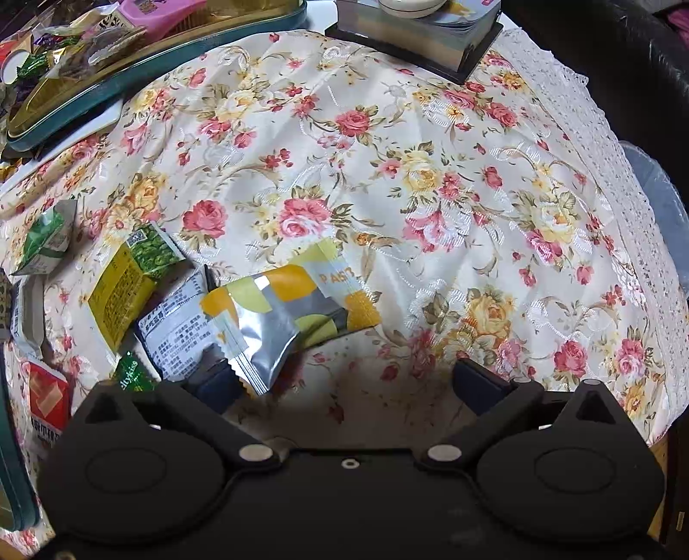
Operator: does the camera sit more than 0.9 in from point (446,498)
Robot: Yes
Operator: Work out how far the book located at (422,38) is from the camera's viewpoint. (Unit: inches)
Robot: 7.3 in
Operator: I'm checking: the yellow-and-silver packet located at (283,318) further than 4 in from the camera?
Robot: Yes
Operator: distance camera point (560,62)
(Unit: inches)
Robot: 8.8 in
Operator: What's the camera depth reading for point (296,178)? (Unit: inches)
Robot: 6.9 in
